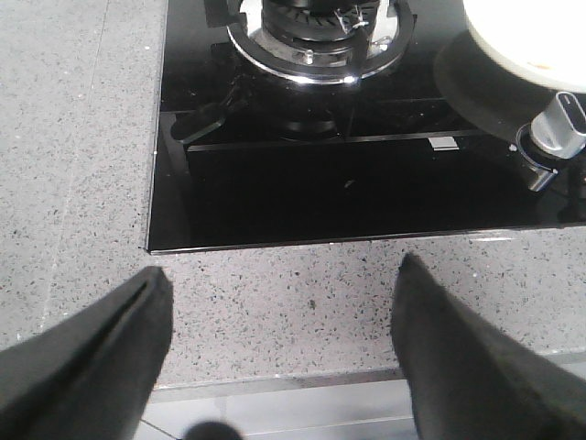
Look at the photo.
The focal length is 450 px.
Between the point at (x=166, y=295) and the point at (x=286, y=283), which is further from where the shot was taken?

point at (x=286, y=283)

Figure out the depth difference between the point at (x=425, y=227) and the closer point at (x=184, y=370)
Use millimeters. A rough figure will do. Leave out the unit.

57

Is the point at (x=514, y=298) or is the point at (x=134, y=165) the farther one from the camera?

point at (x=134, y=165)

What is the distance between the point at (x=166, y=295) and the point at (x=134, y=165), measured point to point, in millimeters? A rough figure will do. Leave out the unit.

261

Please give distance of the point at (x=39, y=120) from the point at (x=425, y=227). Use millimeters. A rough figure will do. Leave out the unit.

316

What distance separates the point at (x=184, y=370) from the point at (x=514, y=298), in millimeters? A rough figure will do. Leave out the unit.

216

